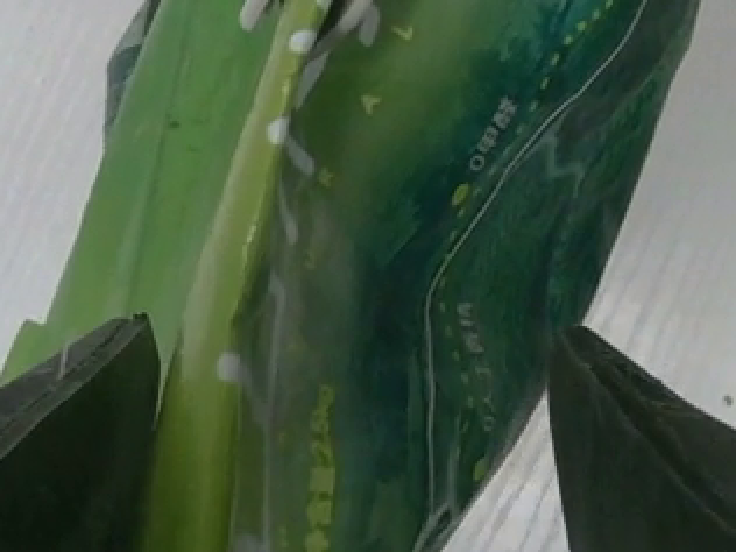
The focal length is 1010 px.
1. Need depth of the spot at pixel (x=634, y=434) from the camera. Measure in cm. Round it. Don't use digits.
ten centimetres
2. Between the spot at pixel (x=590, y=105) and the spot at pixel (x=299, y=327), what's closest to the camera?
the spot at pixel (x=299, y=327)
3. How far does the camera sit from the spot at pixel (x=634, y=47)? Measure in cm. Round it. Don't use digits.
twenty-one centimetres
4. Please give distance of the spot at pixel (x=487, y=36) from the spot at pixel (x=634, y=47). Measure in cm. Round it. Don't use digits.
five centimetres
